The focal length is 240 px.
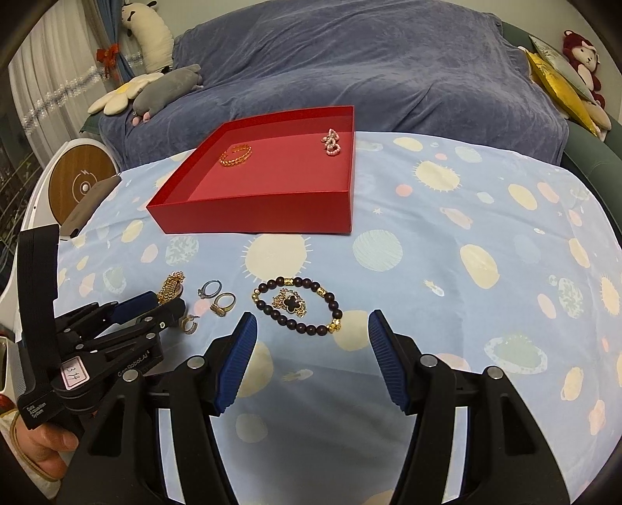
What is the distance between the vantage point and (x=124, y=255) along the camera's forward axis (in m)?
0.265

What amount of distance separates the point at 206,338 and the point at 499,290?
262 millimetres

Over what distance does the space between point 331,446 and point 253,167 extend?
0.351 metres

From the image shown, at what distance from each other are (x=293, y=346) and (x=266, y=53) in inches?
50.71

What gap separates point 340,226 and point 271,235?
7.2 cm

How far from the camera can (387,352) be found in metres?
0.088

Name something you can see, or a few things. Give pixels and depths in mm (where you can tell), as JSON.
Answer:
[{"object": "clover pendant", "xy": [290, 302], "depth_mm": 188}, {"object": "red box", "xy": [253, 214], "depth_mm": 224}, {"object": "brown flat case", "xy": [89, 210]}, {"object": "blue-grey covered sofa", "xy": [369, 78], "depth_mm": 641}, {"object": "dark bead bracelet", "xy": [334, 307]}]

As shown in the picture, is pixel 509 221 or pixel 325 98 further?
pixel 325 98

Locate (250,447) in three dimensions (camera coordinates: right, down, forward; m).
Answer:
(-0.042, 0.136, 0.121)

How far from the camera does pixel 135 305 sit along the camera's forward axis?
178mm

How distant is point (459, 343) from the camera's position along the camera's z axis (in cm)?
14.7

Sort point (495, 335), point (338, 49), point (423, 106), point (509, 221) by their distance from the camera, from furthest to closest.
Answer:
point (338, 49) > point (423, 106) > point (509, 221) > point (495, 335)

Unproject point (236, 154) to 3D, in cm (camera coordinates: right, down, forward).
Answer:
(-13.0, -17.0, 37.7)

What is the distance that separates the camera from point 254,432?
5.08 inches

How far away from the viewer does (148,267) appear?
242 millimetres

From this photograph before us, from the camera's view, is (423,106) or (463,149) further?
(423,106)

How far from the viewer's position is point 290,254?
22.6 cm

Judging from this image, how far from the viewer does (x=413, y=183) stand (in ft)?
0.873
